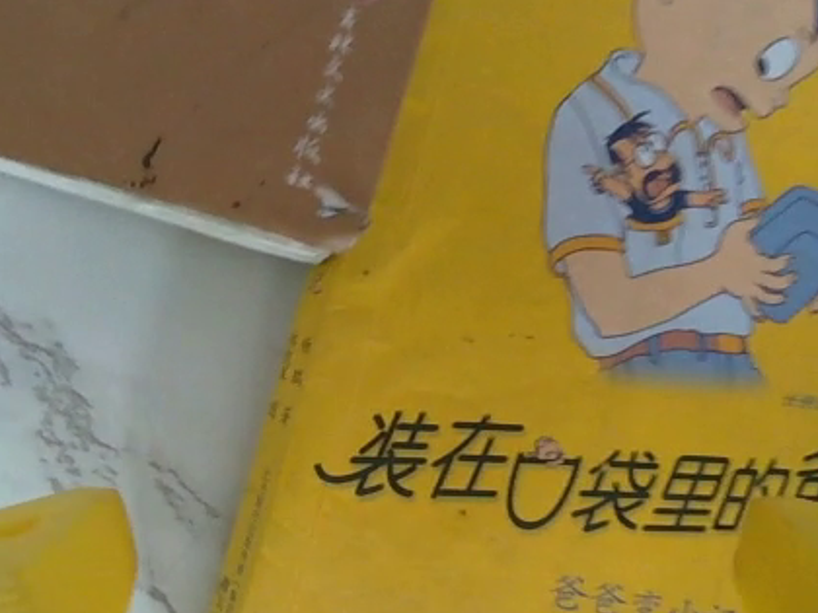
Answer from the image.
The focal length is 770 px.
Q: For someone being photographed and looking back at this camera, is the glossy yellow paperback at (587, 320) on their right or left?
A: left
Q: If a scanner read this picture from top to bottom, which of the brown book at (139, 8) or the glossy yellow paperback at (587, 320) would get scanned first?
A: the brown book
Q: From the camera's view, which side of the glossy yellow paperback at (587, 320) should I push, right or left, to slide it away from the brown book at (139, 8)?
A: left
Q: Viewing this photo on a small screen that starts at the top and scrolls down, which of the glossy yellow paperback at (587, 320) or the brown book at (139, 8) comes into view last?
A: the glossy yellow paperback
